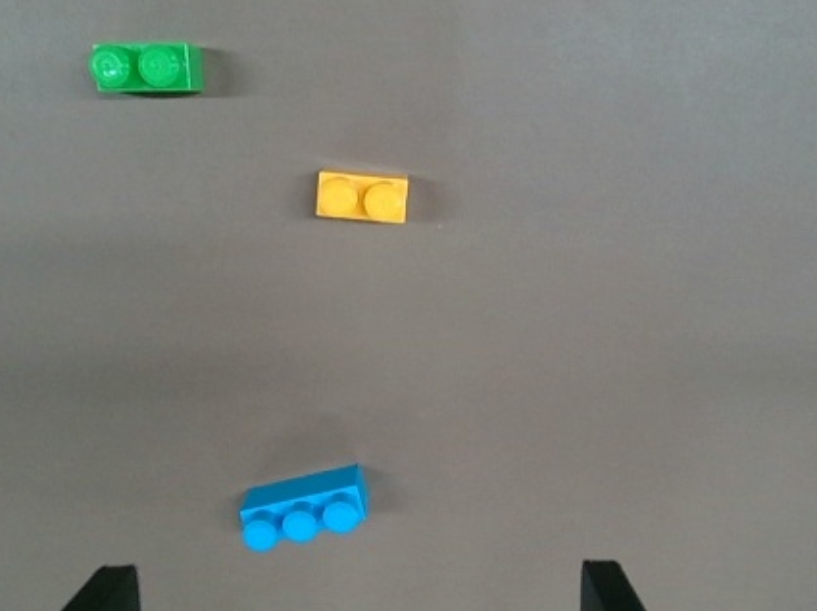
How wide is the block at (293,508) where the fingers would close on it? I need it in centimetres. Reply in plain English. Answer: For the block at (293,508), the width is 5.0 centimetres.
